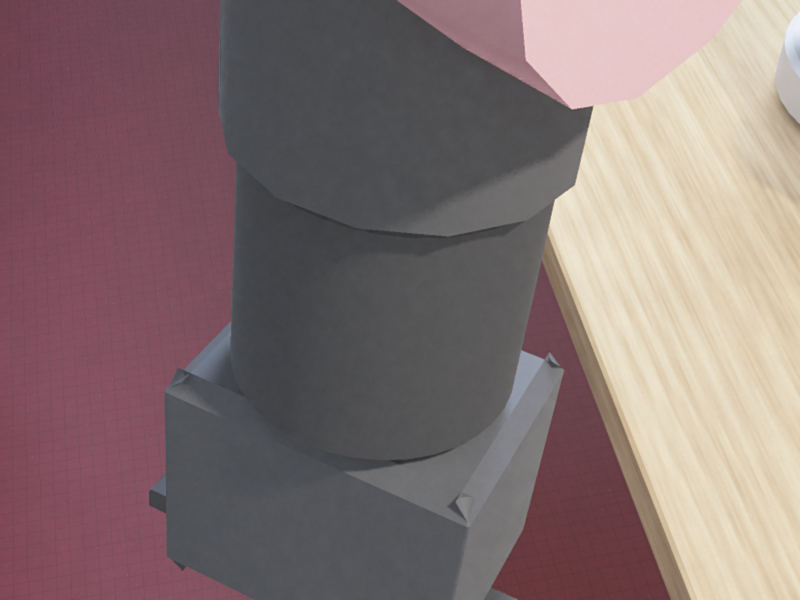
farther from camera: the point at 465,199 than the point at 423,516? True or false?
Answer:
false
Give the depth of the point at 225,433 relative to the camera. Tell me briefly.
Answer:
About 0.251 m.
what depth is the point at 226,592 at
Tell me briefly.
Answer:
About 1.592 m.
Work out which of the point at 795,568 and the point at 791,61 is closer to the camera. Tell me briefly.
Answer:
Should be the point at 795,568.
What's the distance to the point at 501,379 from the camera position? Answer in a sentence.
Answer:
The camera is 0.238 m from the point at 501,379.
In three-dimensional space, how far apart are the point at 791,61 and the point at 501,379? Answer in a sentence.
Answer:
I get 0.602 m.
Can you measure the point at 423,516 to the point at 225,433? Tell me briefly.
Answer:
Around 0.043 m, point to point.
